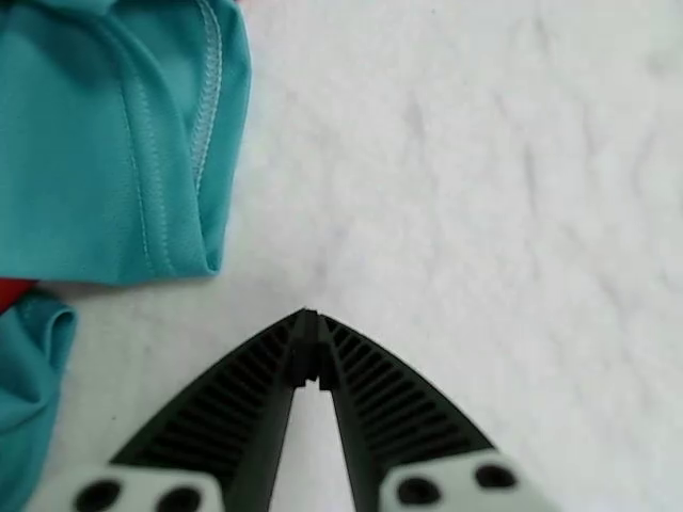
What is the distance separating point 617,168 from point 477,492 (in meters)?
0.12

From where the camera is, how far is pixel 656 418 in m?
0.14

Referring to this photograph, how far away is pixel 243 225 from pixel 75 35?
0.234 feet

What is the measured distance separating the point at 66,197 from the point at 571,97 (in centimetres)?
15.1

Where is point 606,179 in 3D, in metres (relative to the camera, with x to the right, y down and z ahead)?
(0.080, -0.023, 0.145)

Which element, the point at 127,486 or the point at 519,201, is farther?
the point at 519,201

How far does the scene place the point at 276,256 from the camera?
14.9cm

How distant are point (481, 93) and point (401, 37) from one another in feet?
0.10

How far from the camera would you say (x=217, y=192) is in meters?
0.15

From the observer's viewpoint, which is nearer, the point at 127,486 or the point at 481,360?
the point at 127,486

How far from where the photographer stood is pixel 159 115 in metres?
0.14

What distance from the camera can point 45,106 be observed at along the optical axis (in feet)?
0.43

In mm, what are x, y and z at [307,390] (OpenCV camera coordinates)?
(-10, 40, 144)

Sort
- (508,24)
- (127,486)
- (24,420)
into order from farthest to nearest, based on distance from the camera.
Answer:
(508,24) → (24,420) → (127,486)

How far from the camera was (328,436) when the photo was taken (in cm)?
14.2

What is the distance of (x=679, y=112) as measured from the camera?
14.6 centimetres

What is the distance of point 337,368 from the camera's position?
0.340 feet

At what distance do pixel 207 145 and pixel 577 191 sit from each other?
113 millimetres

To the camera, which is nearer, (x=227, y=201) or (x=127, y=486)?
(x=127, y=486)

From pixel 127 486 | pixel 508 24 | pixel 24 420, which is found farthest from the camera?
pixel 508 24

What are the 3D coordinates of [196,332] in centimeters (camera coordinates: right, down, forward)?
(-4.4, 2.3, 14.8)

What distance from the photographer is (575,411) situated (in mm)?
139

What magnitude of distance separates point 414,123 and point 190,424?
109mm
